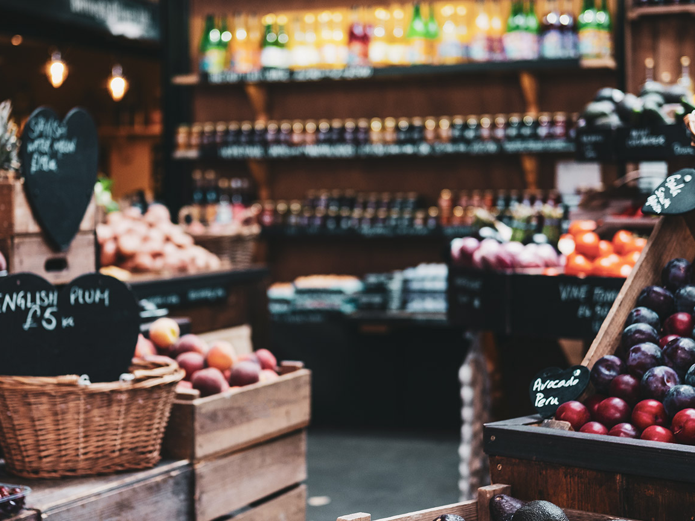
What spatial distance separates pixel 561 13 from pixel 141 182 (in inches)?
226

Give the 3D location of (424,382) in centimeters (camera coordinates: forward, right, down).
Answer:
(520, 45, 71)

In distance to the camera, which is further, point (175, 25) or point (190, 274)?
point (175, 25)

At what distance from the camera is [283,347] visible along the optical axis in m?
5.29

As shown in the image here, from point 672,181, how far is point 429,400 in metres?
3.51

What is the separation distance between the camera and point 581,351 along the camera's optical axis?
3291mm

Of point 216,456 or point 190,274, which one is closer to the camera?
point 216,456

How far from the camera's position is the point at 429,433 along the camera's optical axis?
16.9 feet

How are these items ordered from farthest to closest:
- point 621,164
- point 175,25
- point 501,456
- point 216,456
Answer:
1. point 175,25
2. point 621,164
3. point 216,456
4. point 501,456

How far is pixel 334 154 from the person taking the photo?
556cm

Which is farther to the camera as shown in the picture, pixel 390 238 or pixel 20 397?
pixel 390 238

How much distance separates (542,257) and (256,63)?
313 centimetres

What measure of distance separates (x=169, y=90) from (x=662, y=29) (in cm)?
329

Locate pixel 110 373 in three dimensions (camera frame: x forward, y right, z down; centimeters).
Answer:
(229, -61, 29)

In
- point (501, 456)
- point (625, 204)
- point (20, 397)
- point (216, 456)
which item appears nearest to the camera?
point (501, 456)

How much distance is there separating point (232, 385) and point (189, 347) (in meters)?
0.22

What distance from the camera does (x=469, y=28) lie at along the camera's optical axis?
5.63 metres

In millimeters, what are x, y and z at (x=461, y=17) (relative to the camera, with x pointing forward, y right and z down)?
(5635, 724, -1537)

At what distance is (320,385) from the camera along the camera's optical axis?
528 centimetres

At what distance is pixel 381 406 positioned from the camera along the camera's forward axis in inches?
206

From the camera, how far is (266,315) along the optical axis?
4.76 meters

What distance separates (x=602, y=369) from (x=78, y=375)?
1.30 m

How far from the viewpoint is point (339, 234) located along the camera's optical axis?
5.59 meters
